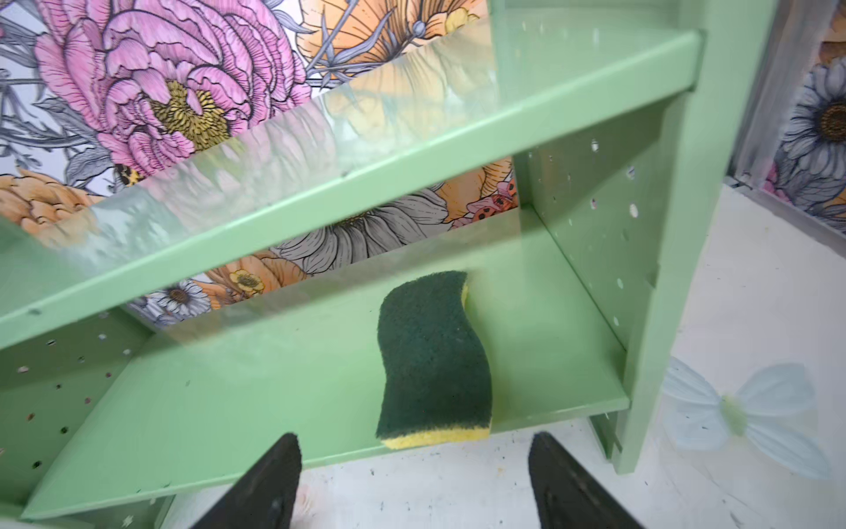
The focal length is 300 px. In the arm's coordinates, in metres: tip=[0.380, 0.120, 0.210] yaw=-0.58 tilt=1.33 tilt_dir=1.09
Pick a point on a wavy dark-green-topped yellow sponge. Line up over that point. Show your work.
Wavy dark-green-topped yellow sponge: pixel (436, 403)
Where the gripper would land: (469, 514)
Error right in the image: about -0.007 m
Error up in the image: about 0.043 m
Image right, in the arm's axes = (cos(yaw), sin(yaw)) = (cos(-0.58), sin(-0.58)) = (0.836, -0.548)
Image up, in the arm's axes = (-sin(yaw), cos(yaw)) = (0.548, 0.836)
Move = error right * image right + error up * image up = -0.007 * (0.836, -0.548) + 0.043 * (0.548, 0.836) = (0.018, 0.040) m
Target = tip + move = (0.380, 0.120) + (0.018, 0.040) = (0.398, 0.160) m
Distance to move = sqrt(0.018^2 + 0.040^2) = 0.044 m
Lined up already (within 0.02 m)? 0.044 >= 0.02, so no
